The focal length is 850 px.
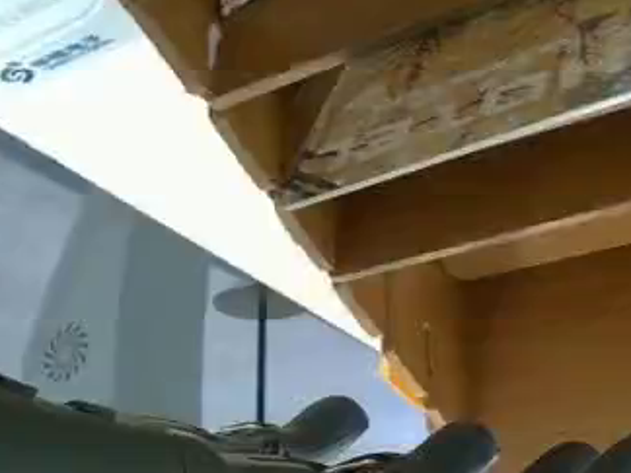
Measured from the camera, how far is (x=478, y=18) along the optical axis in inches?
5.74

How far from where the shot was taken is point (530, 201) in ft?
0.58

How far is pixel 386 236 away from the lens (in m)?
0.19

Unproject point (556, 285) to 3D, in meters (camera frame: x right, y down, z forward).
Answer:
(0.073, 0.015, 0.246)

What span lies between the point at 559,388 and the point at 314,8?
0.13m

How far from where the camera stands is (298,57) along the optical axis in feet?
0.53

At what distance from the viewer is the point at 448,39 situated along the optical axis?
147 millimetres

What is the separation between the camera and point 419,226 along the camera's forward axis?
190mm

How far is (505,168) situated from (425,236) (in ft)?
0.08

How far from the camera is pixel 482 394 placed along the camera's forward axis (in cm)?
24.6

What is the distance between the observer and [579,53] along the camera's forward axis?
12.1 centimetres

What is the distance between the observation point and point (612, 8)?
0.406 feet

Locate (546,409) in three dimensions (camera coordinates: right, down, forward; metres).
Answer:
(0.067, 0.050, 0.234)

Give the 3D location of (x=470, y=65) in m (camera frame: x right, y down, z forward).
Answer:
(0.026, -0.028, 0.137)
